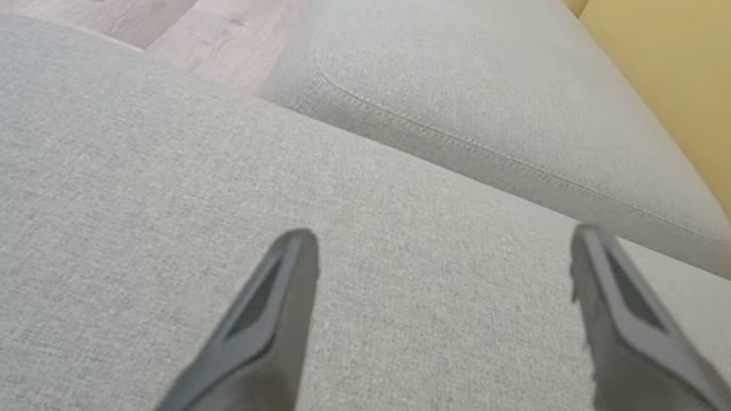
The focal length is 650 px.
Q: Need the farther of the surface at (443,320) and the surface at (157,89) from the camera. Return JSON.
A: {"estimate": "surface at (157,89)"}
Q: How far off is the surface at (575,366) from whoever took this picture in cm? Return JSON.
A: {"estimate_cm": 31.7}
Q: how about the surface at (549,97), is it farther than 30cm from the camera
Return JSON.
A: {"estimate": true}
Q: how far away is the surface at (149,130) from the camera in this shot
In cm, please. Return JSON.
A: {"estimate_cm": 36.7}
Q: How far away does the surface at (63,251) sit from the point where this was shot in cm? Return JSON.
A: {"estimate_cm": 27.3}
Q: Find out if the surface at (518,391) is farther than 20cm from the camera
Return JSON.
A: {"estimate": true}
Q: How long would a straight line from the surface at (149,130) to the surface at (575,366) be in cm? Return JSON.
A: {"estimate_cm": 25.8}
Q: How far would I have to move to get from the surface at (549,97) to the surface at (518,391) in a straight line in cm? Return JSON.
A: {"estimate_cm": 51.7}
